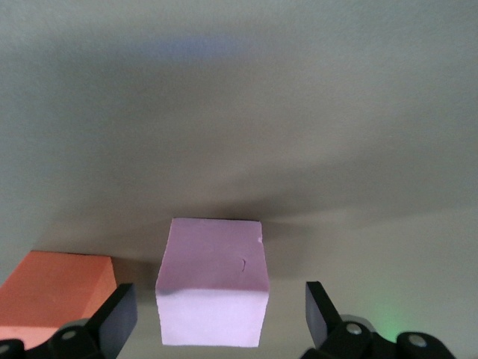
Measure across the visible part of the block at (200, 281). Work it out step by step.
Actual size ~ 6.0 cm
Edge pixels: (157, 281), (268, 283)
Size in pixels = sqrt((268 - 157)**2 + (283 - 281)**2) = 111 px
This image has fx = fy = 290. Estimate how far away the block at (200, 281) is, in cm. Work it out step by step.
Distance from the camera = focal length * actual size / size in pixels = 290 * 6.0 / 111 = 15.7 cm
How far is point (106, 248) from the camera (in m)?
0.219
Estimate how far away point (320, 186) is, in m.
0.188
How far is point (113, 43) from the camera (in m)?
0.141
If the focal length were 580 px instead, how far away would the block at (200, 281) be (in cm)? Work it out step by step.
Distance from the camera = focal length * actual size / size in pixels = 580 * 6.0 / 111 = 31.4 cm
